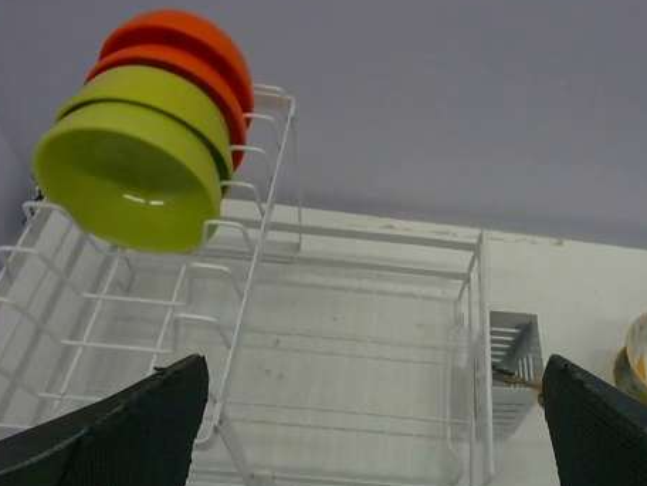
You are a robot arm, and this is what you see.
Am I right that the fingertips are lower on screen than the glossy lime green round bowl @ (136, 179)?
yes
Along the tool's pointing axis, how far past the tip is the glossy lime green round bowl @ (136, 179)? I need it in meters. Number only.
0.227
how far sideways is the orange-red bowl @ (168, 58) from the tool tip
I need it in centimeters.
left: 13.9
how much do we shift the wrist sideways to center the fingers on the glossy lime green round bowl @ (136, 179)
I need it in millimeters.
left: 165
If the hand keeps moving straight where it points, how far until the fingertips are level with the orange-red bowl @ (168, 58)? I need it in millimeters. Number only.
274
